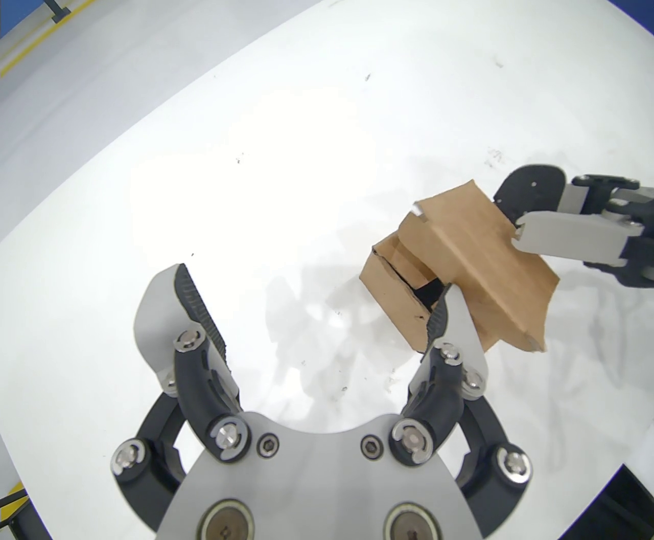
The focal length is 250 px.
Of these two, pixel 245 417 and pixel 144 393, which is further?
pixel 144 393

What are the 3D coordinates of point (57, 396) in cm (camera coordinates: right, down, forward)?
(-25.8, 11.9, 22.0)

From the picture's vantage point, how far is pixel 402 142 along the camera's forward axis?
0.254 metres

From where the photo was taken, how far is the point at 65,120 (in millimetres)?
1182

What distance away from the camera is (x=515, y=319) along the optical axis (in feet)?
0.368

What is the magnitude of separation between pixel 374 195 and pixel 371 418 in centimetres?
20.3

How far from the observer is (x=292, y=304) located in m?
0.225

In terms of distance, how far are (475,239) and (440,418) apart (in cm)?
9.5

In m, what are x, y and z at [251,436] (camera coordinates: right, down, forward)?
(-0.017, 0.040, 0.060)

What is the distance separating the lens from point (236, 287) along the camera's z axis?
0.761 ft

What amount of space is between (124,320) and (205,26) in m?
1.807

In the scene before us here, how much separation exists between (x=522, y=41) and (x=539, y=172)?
301 millimetres

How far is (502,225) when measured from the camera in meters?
0.137

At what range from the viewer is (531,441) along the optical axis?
18.8cm

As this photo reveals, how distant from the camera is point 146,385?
218 millimetres

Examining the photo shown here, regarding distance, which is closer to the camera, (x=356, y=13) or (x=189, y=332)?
(x=189, y=332)

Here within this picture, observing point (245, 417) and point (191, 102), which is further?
point (191, 102)

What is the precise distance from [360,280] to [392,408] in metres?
0.111

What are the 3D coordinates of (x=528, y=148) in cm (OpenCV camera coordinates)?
(22.3, -13.6, 24.4)

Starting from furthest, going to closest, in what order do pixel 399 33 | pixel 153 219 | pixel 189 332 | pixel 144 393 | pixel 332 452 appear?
pixel 399 33 → pixel 153 219 → pixel 144 393 → pixel 189 332 → pixel 332 452

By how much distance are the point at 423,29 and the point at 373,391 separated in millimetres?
428

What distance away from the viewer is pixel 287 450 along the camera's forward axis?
0.058 m

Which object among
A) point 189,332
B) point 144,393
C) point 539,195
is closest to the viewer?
point 189,332
